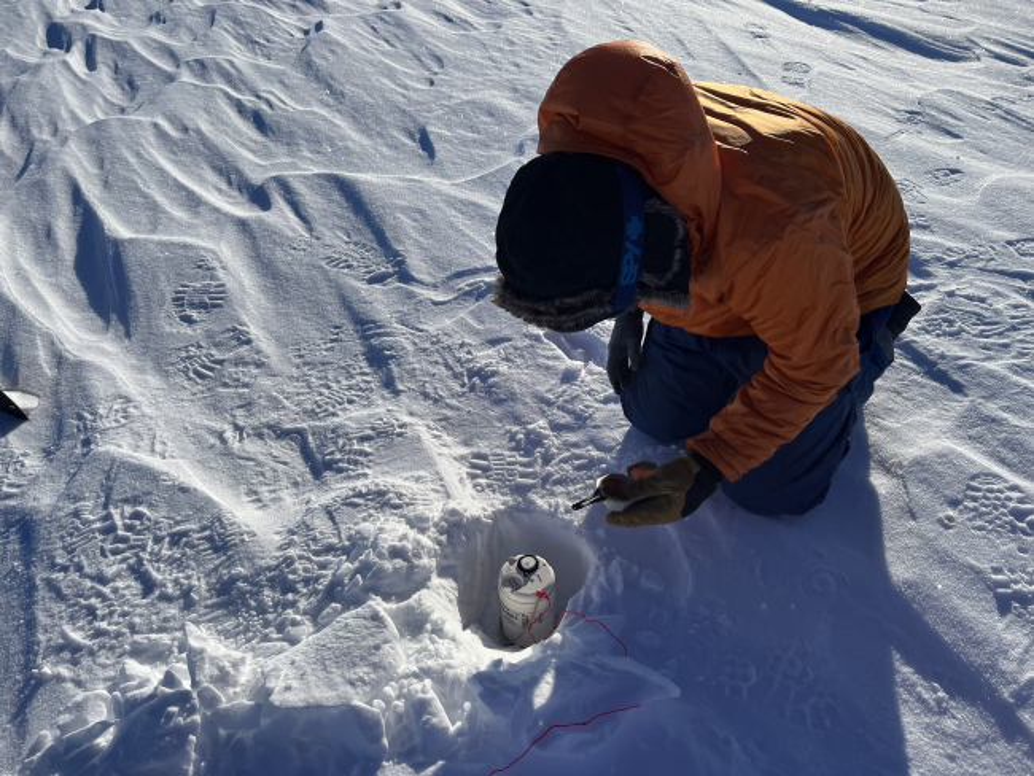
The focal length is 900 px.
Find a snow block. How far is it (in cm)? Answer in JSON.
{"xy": [338, 662], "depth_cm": 140.6}
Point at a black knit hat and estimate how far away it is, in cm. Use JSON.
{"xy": [575, 242], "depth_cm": 113.0}
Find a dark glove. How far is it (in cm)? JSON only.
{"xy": [664, 492], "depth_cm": 145.3}
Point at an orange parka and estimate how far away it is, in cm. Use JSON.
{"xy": [748, 225], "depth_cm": 123.9}
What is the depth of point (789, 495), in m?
1.59
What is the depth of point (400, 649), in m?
1.44
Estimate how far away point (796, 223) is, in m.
1.23
